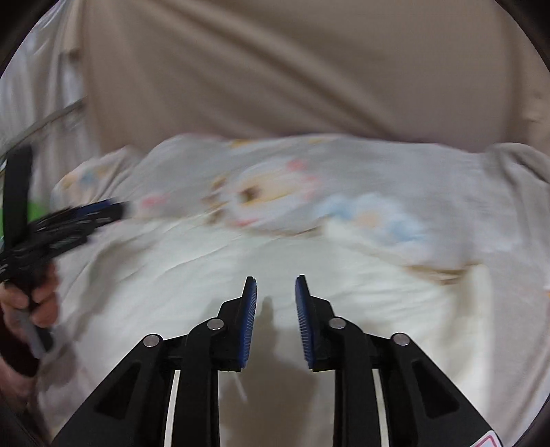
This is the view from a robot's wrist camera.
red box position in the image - Not in frame.
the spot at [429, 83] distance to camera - 26.3 centimetres.
